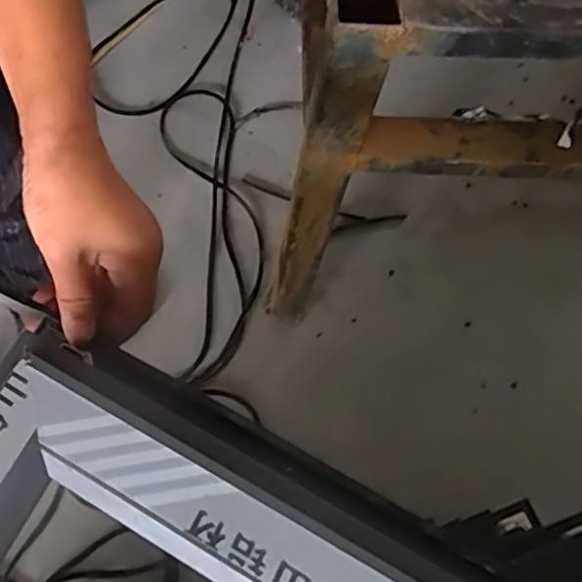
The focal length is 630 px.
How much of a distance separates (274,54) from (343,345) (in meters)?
0.650

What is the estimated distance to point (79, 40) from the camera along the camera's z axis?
0.316 meters

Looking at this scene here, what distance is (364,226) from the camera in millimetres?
1204

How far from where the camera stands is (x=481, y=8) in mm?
451

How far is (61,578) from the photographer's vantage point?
0.960 metres

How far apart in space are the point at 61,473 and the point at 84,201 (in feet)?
0.437

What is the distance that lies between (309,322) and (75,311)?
80.7 cm

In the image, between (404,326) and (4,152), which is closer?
(4,152)

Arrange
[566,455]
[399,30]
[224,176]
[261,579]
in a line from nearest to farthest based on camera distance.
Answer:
[261,579] → [399,30] → [566,455] → [224,176]

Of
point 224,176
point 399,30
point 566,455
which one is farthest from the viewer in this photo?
point 224,176

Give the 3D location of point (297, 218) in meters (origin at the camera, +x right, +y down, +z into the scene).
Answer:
(0.005, -0.083, 0.706)

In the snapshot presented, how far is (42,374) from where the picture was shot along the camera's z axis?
0.276m

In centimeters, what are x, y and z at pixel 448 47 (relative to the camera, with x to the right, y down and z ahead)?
(11.3, -17.8, 46.0)

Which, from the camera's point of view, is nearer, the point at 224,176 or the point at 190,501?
the point at 190,501

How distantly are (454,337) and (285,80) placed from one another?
61.6 centimetres

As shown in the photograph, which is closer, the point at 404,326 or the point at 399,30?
the point at 399,30

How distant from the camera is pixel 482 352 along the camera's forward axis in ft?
3.750

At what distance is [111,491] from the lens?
0.871 feet

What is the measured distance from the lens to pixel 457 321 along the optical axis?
116.0cm

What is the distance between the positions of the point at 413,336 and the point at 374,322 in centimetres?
7.0

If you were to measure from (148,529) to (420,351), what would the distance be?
91.9 centimetres

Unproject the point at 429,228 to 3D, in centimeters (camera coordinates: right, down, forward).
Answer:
(25.4, -12.2, 121.4)

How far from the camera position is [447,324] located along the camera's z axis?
45.56 inches
